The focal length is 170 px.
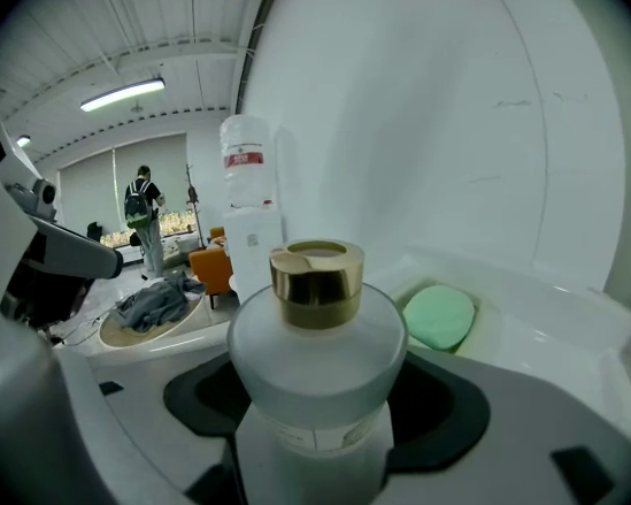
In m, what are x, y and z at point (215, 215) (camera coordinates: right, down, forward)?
(-2.017, -0.751, 3.213)

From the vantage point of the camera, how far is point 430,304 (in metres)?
0.139

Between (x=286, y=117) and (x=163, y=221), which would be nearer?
(x=286, y=117)

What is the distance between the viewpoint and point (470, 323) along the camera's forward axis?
11.2 centimetres

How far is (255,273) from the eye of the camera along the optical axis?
0.905 m

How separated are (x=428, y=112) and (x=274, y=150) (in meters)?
0.891

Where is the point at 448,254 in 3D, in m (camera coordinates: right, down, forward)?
(0.190, 0.002, 0.211)

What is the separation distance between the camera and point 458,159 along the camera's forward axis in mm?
178

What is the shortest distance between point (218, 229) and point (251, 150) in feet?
8.010

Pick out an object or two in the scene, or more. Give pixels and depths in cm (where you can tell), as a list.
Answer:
- green soap (438, 316): 12.4 cm
- frosted bottle (316, 345)

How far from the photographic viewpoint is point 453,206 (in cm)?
19.9

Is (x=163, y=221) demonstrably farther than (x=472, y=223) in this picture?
Yes

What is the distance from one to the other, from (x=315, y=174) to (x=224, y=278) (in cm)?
131.7

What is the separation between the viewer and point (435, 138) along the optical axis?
7.80 inches

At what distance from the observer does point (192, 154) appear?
2.797 metres

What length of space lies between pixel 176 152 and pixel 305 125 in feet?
12.496

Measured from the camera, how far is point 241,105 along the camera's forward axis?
2.418m
